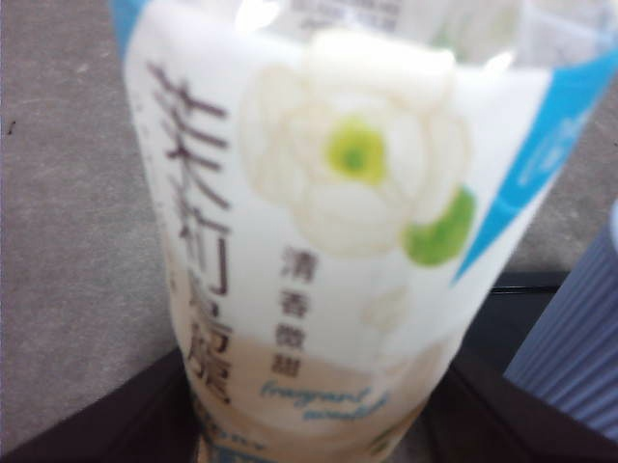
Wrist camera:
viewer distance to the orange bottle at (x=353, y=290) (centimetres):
not in this picture
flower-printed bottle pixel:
(x=328, y=242)
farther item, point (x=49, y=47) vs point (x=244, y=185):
point (x=49, y=47)
